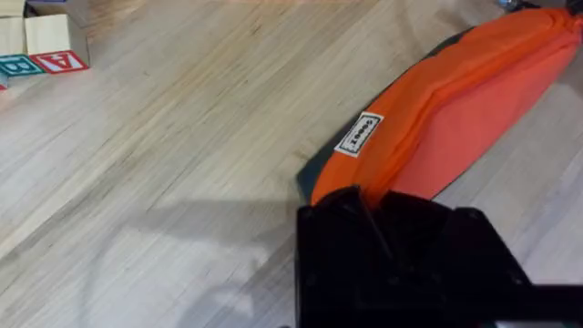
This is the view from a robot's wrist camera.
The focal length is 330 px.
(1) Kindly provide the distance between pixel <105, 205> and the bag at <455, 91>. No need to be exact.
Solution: 25 centimetres or so.
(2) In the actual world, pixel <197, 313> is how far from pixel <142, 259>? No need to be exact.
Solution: 6 centimetres or so.
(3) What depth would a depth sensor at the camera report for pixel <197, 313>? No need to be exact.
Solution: The camera is 24 centimetres from pixel <197, 313>.
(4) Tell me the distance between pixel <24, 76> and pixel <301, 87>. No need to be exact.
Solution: The distance is about 22 centimetres.
